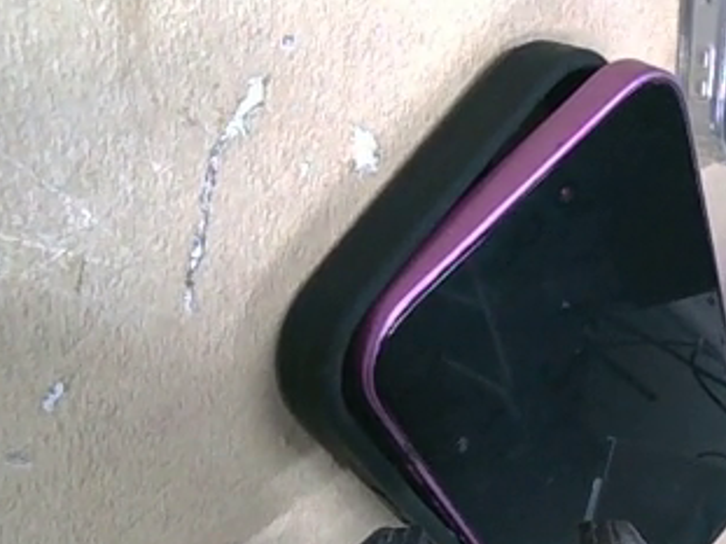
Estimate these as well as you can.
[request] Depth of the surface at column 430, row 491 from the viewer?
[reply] 15.2 cm.
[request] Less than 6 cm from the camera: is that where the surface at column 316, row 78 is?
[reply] No.
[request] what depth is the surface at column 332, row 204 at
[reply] 14.6 cm.
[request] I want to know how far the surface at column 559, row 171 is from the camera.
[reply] 13.6 cm.
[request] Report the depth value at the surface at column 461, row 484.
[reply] 15.4 cm.
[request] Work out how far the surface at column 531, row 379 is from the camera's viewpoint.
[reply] 15.0 cm.
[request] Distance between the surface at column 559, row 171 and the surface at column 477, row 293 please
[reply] 2.0 cm.
